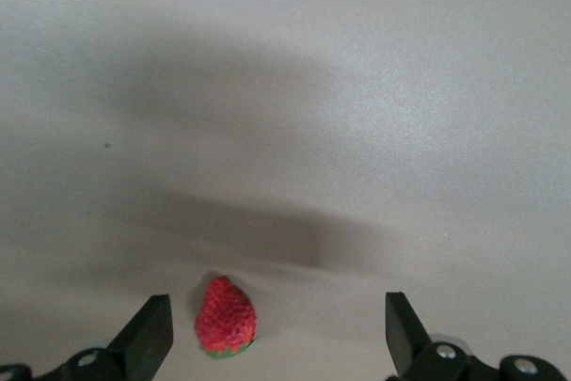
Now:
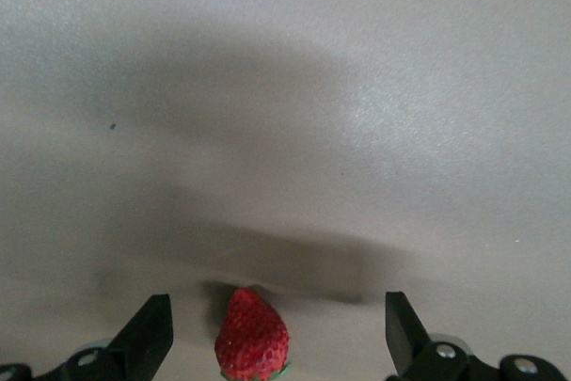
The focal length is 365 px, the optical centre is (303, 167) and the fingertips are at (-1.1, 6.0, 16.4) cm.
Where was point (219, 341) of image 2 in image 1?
[198, 319]
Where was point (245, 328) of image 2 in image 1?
[219, 309]
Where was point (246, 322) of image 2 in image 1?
[220, 304]
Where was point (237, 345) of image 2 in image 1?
[212, 322]
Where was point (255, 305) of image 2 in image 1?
[227, 290]
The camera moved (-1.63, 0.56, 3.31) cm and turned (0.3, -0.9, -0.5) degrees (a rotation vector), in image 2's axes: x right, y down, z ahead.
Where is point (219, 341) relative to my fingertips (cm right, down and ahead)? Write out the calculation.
Same point in image 1: (198, 319)
Lens distortion: small
Corrected for the turn = (198, 319) rotated by (-0.3, 0.9, 0.5) degrees = (203, 320)
Parallax in y = 320 - 341 = -21 px
Pixels from centre = 320 - 167 = 153 px
Depth = (focal length · move down - pixels from centre · move ahead) / parallax = (365 · 0.56 - 153 · 3.31) / (-21) = (204.4 - 506.43) / (-21) = -302.03 / (-21) = 14.4 cm
Right of the camera = (x - centre x) · depth / focal length = (219 - 303) · 14.4 / 365 = -3.3 cm
Down from the camera = (y - centre y) · depth / focal length = (341 - 167) · 14.4 / 365 = 6.9 cm
Offset = (right, down, depth) - fingertips = (-3.3, 6.9, 14.4) - (-1.1, 6.0, 16.4) = (-2.2, 0.9, -2.0) cm
Between the fingers? maybe
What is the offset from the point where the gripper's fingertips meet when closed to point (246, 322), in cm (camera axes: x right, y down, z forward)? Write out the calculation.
Same point in image 1: (220, 304)
Lens distortion: small
Corrected for the turn = (220, 304) rotated by (-0.3, 0.9, 0.5) degrees = (225, 305)
Parallax in x = 225 - 246 = -21 px
Pixels from centre = 225 - 303 = -78 px
Depth = (focal length · move right - pixels from centre · move ahead) / parallax = (365 · (-1.63) - (-78) · 3.31) / (-21) = (-594.95 - (-258.18)) / (-21) = -336.77 / (-21) = 16.0 cm
Right of the camera = (x - centre x) · depth / focal length = (246 - 303) · 16.0 / 365 = -2.5 cm
Down from the camera = (y - centre y) · depth / focal length = (322 - 167) · 16.0 / 365 = 6.8 cm
Offset = (right, down, depth) - fingertips = (-2.5, 6.8, 16.0) - (-1.1, 6.0, 16.4) = (-1.4, 0.8, -0.4) cm
Between the fingers? yes
